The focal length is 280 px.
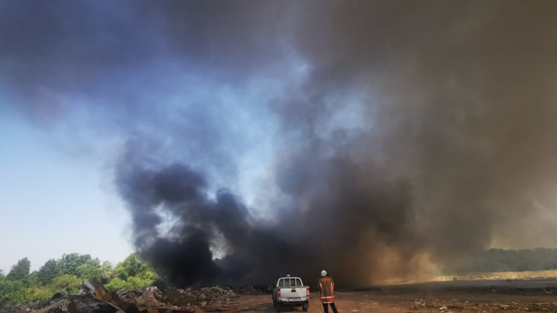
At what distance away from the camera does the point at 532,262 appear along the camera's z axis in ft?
246

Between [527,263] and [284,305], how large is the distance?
89.5 m

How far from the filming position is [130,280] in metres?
62.5

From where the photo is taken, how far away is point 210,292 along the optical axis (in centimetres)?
3462

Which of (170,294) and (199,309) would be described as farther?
(170,294)

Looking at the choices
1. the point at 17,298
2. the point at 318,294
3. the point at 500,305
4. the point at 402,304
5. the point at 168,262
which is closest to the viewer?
the point at 500,305

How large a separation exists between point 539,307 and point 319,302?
48.4 feet

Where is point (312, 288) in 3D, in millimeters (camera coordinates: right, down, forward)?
(5807, 22231, 47375)

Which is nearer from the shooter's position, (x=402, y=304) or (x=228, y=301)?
(x=402, y=304)

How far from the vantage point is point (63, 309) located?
13.7 m

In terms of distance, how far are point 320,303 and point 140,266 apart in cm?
6121

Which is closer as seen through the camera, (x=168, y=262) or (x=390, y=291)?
(x=390, y=291)

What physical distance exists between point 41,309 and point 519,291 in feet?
122

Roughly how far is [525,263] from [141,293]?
312 feet

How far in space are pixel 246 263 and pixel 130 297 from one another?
4472 cm

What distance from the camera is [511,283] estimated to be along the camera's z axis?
39188 millimetres

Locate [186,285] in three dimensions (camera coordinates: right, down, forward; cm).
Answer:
(-1914, 2680, 5834)

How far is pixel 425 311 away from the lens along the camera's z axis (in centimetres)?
1648

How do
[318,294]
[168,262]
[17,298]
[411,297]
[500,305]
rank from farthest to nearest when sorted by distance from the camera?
[168,262] > [17,298] > [318,294] > [411,297] > [500,305]

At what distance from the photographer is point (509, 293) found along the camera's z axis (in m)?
25.5

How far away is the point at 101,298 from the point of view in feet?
50.5

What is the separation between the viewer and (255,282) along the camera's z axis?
58.5 meters

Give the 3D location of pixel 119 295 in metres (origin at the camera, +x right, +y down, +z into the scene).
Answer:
(-12.75, 11.13, 22.53)
